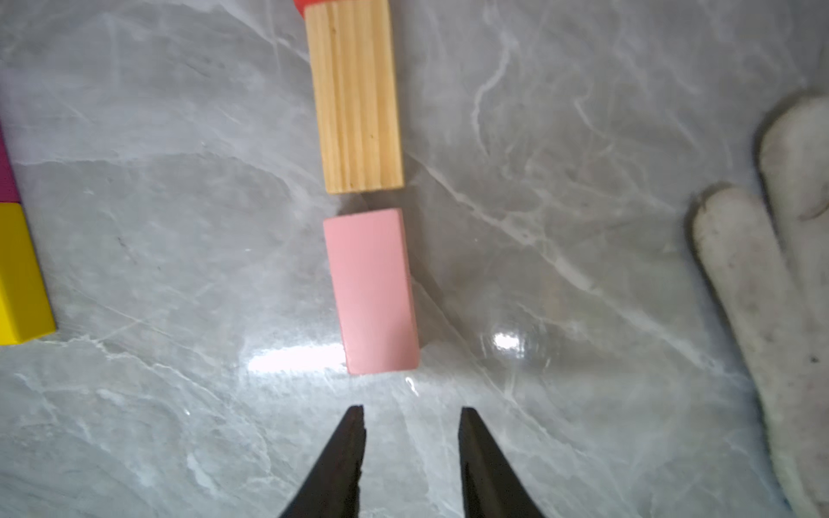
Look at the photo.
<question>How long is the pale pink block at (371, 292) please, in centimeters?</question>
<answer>roughly 6.0 centimeters</answer>
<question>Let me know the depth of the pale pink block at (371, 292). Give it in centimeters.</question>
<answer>roughly 11.4 centimeters</answer>
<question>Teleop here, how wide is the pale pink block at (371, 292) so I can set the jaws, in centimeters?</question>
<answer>roughly 3.0 centimeters</answer>
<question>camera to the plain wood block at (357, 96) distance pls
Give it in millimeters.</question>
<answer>roughly 103 millimeters</answer>
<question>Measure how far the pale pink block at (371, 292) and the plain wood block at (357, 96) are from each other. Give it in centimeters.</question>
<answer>roughly 6.7 centimeters</answer>
